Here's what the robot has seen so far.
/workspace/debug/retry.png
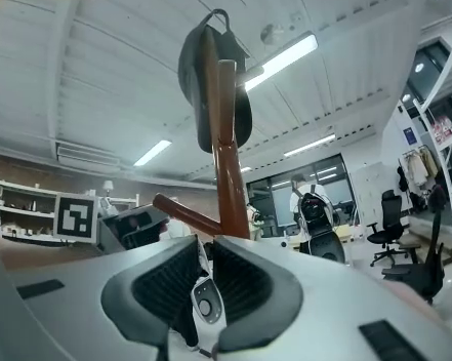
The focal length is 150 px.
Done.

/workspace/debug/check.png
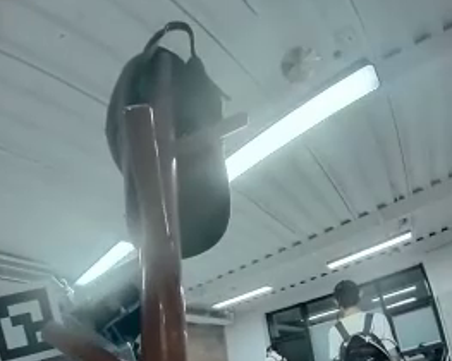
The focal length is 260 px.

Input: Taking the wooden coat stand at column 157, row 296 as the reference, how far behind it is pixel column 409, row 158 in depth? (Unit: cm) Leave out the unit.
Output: 223.1
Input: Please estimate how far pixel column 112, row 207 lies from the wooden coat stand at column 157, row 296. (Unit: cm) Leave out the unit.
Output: 247.5
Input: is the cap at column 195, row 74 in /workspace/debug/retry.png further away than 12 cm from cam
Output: yes
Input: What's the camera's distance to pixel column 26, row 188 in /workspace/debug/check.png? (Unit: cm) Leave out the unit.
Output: 198.4
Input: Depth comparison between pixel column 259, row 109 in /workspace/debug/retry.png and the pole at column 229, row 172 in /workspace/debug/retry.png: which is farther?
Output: pixel column 259, row 109 in /workspace/debug/retry.png
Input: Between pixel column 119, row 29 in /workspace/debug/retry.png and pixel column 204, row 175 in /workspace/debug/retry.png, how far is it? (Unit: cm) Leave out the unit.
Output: 427.6
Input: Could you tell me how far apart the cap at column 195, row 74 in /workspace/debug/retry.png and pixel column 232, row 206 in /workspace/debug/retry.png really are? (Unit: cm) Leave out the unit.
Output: 20.7
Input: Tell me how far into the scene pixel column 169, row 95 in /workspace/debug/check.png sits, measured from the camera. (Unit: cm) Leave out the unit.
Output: 30.6
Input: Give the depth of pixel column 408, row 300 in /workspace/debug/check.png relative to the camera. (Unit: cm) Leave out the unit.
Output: 388.3
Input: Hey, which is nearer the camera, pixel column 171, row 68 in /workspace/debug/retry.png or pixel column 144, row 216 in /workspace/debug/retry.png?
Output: pixel column 144, row 216 in /workspace/debug/retry.png
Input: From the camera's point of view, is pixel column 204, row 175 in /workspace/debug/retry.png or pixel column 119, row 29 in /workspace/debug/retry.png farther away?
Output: pixel column 204, row 175 in /workspace/debug/retry.png
